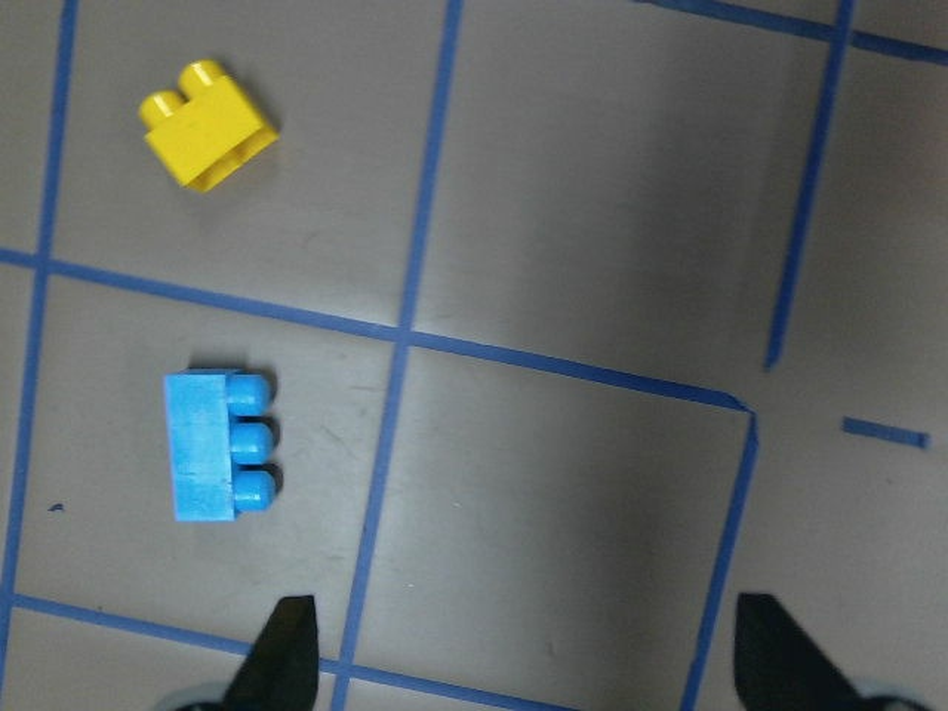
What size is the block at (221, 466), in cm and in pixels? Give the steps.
True span ≈ 9.7 cm
Opposite edges: (216, 369), (224, 520)
Span in the image = √((224 - 216)² + (520 - 369)²) = 151 px
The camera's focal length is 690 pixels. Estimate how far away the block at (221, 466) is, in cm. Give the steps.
Depth = focal length · true span / span in the image = 690 · 9.7 / 151 = 44.3 cm
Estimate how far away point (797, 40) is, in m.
0.43
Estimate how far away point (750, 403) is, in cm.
45.9
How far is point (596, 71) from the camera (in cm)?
43.4
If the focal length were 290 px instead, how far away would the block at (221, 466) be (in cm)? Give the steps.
Depth = focal length · true span / span in the image = 290 · 9.7 / 151 = 18.6 cm
